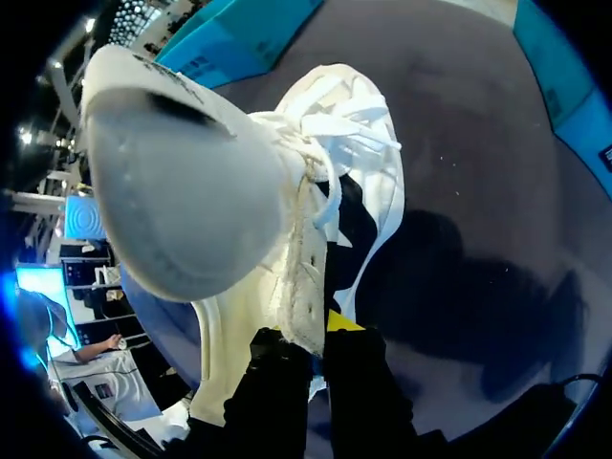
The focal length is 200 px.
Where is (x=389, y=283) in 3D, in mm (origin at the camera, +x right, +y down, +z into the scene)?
(62, 43, 167)

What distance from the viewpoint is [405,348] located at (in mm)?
157

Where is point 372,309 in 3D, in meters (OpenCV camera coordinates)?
(0.048, 0.068, 0.171)

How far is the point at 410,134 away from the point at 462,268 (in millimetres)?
133

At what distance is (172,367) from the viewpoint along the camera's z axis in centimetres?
32.0

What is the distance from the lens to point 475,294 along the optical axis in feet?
0.448

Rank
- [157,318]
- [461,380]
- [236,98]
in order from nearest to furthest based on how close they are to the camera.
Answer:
[461,380], [236,98], [157,318]

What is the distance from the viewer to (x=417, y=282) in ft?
0.518

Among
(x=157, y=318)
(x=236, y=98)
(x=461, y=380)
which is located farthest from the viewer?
(x=157, y=318)

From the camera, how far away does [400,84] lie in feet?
0.539

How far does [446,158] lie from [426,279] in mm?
113

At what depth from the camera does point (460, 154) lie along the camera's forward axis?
145mm

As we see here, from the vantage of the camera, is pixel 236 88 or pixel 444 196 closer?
pixel 444 196

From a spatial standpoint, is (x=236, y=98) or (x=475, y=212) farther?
(x=236, y=98)

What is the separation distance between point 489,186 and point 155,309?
0.614 meters

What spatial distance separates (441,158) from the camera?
5.98 inches

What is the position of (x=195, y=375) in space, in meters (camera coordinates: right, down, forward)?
(-0.253, 0.286, 0.276)

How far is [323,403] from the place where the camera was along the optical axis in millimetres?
182

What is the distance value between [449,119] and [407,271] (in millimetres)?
159

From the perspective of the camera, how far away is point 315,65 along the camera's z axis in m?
0.203

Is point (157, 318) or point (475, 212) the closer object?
point (475, 212)

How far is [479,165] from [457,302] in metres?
0.129

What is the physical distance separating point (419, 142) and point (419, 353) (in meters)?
0.201
